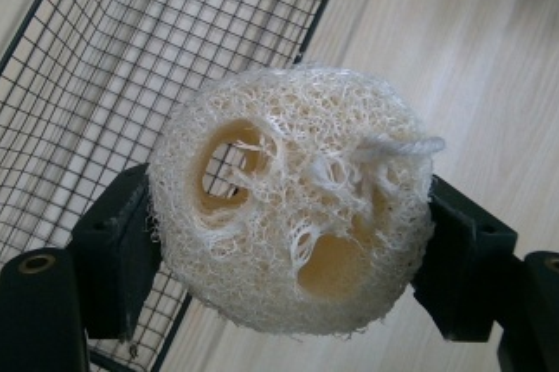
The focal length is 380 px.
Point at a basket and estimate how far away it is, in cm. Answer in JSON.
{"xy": [144, 25], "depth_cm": 28.4}
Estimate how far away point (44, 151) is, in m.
0.273
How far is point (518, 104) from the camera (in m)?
0.287
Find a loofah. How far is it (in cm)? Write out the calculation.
Pixel: (293, 248)
Edges: (153, 191), (428, 208)
Size in the image = √((428 - 153)² + (208 - 191)²) = 276 px
True size ≈ 5.8 cm
Distance = focal length · true size / size in the image = 380 · 5.8 / 276 = 8.0 cm
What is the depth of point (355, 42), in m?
0.288
